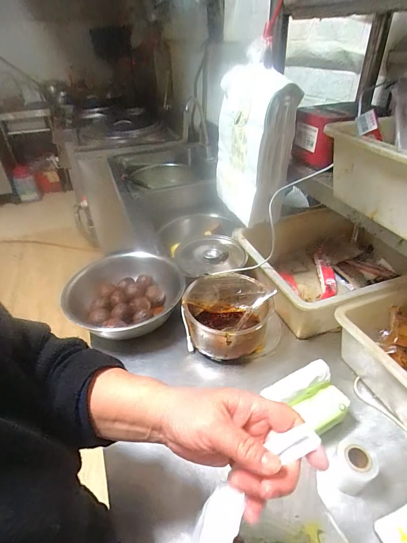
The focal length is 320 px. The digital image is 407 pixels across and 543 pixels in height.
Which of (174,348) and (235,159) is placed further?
(235,159)

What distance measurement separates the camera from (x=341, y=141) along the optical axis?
1.586 ft

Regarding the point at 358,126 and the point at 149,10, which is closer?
the point at 358,126

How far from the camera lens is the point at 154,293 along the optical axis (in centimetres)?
78.6

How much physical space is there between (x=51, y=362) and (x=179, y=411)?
0.16 m

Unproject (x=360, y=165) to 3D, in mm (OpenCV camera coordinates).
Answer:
(230, -155, 468)

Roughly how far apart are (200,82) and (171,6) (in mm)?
523

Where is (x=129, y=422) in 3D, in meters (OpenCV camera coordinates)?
(-0.067, 0.138, 0.292)

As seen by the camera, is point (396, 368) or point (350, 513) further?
point (396, 368)

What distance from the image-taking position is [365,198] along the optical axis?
0.49 m

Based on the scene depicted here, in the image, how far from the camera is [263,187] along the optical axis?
800 millimetres

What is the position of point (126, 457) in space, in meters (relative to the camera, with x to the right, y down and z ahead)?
(-0.119, 0.288, 0.495)

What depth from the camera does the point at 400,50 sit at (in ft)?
2.39

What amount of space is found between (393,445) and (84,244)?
8.082ft

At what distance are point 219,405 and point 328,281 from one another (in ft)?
2.13

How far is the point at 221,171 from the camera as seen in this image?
89.5 cm

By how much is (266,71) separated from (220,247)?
390 mm

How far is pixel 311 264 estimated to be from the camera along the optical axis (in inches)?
34.91

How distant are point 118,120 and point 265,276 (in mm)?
2178

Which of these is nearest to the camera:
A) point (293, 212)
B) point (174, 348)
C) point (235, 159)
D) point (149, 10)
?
point (174, 348)

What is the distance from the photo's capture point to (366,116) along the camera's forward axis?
46.0cm

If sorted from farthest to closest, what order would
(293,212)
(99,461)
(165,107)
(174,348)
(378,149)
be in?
(165,107)
(293,212)
(174,348)
(99,461)
(378,149)

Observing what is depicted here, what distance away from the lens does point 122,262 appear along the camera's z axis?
80.4 centimetres
